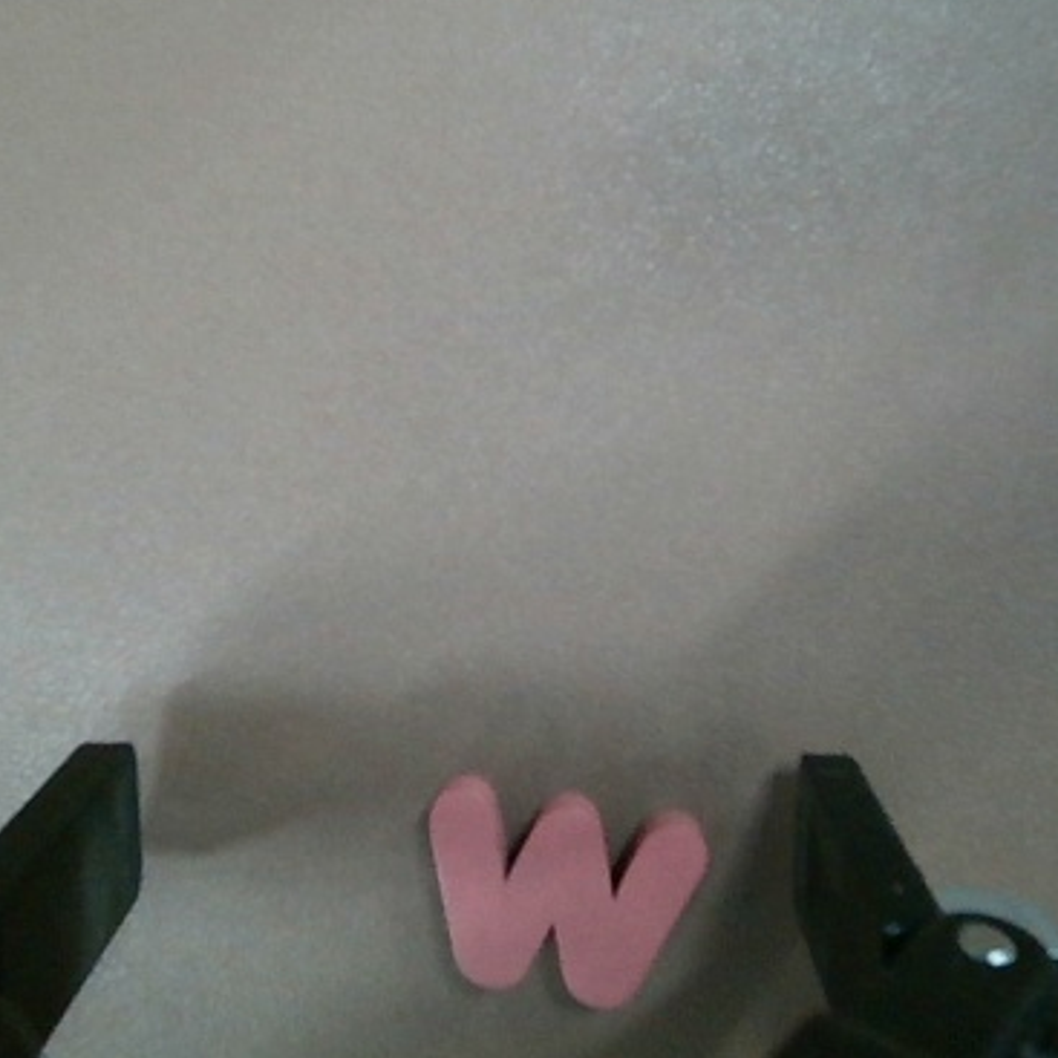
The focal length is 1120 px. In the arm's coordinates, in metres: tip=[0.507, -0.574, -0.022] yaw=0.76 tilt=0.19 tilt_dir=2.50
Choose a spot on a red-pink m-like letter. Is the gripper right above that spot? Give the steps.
Red-pink m-like letter: pixel (563, 892)
Where the gripper would land: (469, 806)
Error right in the image ≈ 0.014 m
Error up in the image ≈ -0.005 m
Image right, in the arm's axes = (cos(yaw), sin(yaw)) = (cos(0.76), sin(0.76)) = (0.725, 0.689)
Image up, in the arm's axes = (-sin(yaw), cos(yaw)) = (-0.689, 0.725)
Move = error right × image right + error up × image up = 0.014 × (0.725, 0.689) + (-0.005) × (-0.689, 0.725) = (0.014, 0.006) m
New position = tip + move = (0.507, -0.574) + (0.014, 0.006) = (0.521, -0.568) m
Distance to move = √(0.014² + 0.006²) = 0.015 m
Lined up (within 0.02 m)? 0.015 < 0.02, so yes
